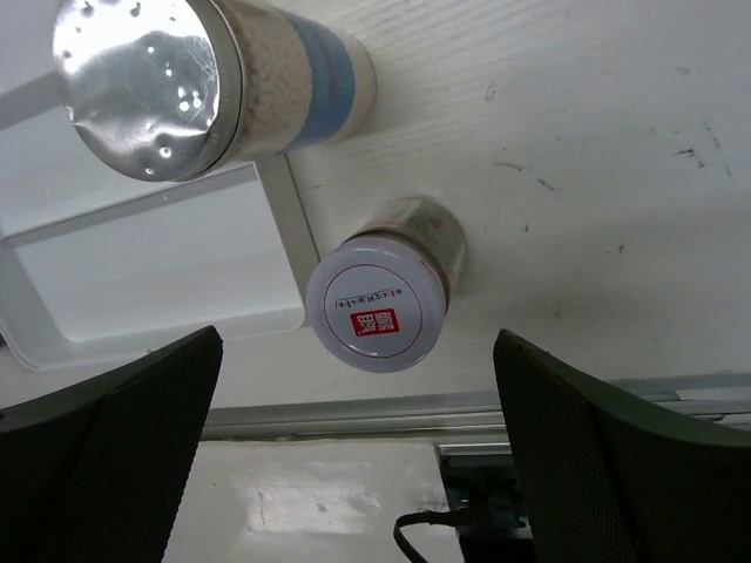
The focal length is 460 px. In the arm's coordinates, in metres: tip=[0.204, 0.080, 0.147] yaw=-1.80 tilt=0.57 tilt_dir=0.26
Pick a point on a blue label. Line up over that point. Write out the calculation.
Blue label: pixel (332, 69)
Where the gripper would land: (393, 287)
Offset right in the picture: about -0.037 m
Offset up in the picture: about 0.084 m
Picture right, in the arm's axes = (cos(yaw), sin(yaw)) = (cos(-1.80), sin(-1.80)) = (-0.227, -0.974)
Picture up, in the arm's axes = (-sin(yaw), cos(yaw)) = (0.974, -0.227)
Move = offset right * picture right + offset up * picture up = -0.037 * (-0.227, -0.974) + 0.084 * (0.974, -0.227) = (0.090, 0.017) m
Goal = tip + move = (0.204, 0.080) + (0.090, 0.017) = (0.294, 0.097) m
Distance to move = sqrt(0.090^2 + 0.017^2) = 0.092 m
Already lined up (within 0.02 m)? 0.092 >= 0.02, so no
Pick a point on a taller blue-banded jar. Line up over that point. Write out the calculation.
Taller blue-banded jar: pixel (181, 88)
Where the gripper would land: (393, 287)
Offset right in the picture: about -0.048 m
Offset up in the picture: about 0.075 m
Picture right, in the arm's axes = (cos(yaw), sin(yaw)) = (cos(-1.80), sin(-1.80)) = (-0.227, -0.974)
Picture up, in the arm's axes = (-sin(yaw), cos(yaw)) = (0.974, -0.227)
Move = offset right * picture right + offset up * picture up = -0.048 * (-0.227, -0.974) + 0.075 * (0.974, -0.227) = (0.084, 0.030) m
Goal = tip + move = (0.204, 0.080) + (0.084, 0.030) = (0.288, 0.110) m
Distance to move = sqrt(0.084^2 + 0.030^2) = 0.089 m
Already lined up (within 0.02 m)? 0.089 >= 0.02, so no
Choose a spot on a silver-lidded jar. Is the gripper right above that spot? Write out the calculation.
Silver-lidded jar: pixel (153, 70)
Where the gripper would land: (393, 287)
Offset right in the picture: about -0.056 m
Offset up in the picture: about 0.079 m
Picture right, in the arm's axes = (cos(yaw), sin(yaw)) = (cos(-1.80), sin(-1.80)) = (-0.227, -0.974)
Picture up, in the arm's axes = (-sin(yaw), cos(yaw)) = (0.974, -0.227)
Move = offset right * picture right + offset up * picture up = -0.056 * (-0.227, -0.974) + 0.079 * (0.974, -0.227) = (0.090, 0.037) m
Goal = tip + move = (0.204, 0.080) + (0.090, 0.037) = (0.294, 0.117) m
Distance to move = sqrt(0.090^2 + 0.037^2) = 0.097 m
Lined up (within 0.02 m)? 0.097 >= 0.02, so no
